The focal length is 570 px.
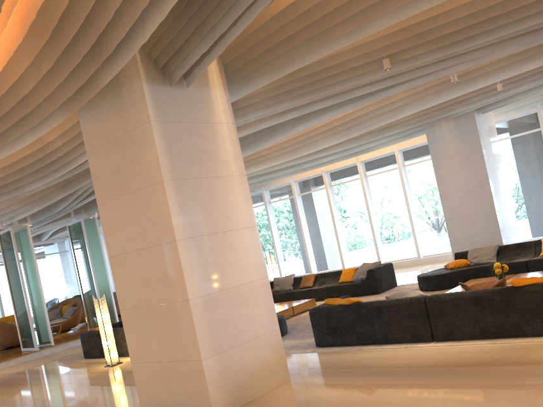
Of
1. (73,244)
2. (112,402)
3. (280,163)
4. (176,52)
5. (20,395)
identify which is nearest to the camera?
(176,52)

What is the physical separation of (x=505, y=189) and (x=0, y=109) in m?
11.1

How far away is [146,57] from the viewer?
603cm

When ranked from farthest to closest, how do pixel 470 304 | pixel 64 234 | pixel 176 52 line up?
pixel 64 234, pixel 470 304, pixel 176 52

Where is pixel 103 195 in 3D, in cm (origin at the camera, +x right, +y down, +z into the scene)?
(-192, -9, 657)

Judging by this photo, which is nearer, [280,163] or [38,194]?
[38,194]

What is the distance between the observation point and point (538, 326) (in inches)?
238

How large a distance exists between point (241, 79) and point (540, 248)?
22.9ft

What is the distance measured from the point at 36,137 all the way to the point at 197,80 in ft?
7.25

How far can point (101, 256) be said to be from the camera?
53.9 feet

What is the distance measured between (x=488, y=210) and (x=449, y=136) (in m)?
1.95

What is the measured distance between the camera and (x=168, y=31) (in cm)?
555

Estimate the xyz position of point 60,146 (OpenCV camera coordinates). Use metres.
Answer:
(-3.29, -0.89, 9.03)

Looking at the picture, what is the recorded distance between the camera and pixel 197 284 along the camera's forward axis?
19.4ft

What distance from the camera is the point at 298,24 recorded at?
597cm

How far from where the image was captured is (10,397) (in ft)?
31.8

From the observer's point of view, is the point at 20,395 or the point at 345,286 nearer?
the point at 20,395

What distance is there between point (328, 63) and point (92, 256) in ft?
37.4

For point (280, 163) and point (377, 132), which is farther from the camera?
point (280, 163)

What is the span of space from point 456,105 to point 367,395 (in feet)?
26.8

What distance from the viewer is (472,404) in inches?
179

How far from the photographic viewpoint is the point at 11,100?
649cm

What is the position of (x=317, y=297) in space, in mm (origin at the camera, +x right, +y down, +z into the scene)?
(1099, 2235, 13324)
